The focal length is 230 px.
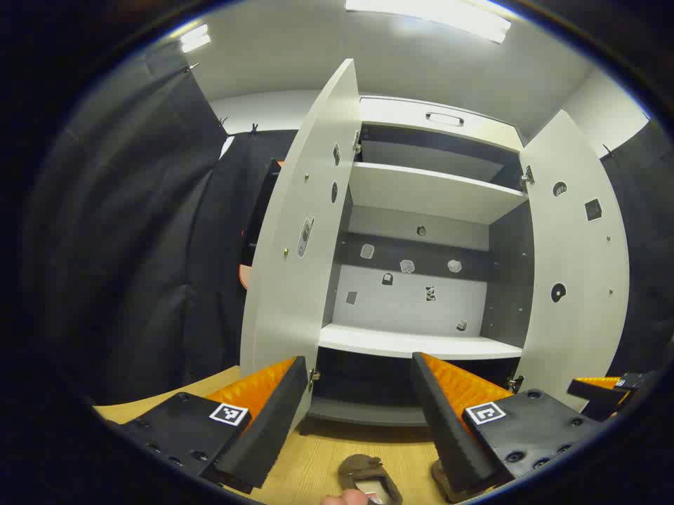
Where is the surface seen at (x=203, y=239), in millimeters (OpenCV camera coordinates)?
(-729, -82, 1073)

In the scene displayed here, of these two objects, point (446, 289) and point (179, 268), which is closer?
point (446, 289)

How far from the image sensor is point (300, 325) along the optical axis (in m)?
0.339

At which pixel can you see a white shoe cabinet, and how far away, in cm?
(415, 193), 69.2 cm

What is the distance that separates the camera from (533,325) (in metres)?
0.366

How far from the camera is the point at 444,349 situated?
0.445 meters

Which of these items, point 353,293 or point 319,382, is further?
point 353,293

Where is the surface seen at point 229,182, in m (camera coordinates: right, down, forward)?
(-0.663, -0.482, 1.207)

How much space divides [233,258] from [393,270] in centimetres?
84.6

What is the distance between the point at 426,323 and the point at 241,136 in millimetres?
1708

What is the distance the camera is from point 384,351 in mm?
431

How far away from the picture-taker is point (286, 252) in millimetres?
259

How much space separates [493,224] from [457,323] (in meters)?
0.469

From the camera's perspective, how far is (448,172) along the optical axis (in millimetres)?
792

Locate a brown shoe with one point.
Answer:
(365, 475)

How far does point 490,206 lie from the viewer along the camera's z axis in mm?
634

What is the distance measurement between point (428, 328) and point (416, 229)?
1.419 ft

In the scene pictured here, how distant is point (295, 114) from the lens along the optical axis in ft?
4.447

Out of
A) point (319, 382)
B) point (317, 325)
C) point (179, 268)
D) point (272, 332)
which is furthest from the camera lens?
point (179, 268)
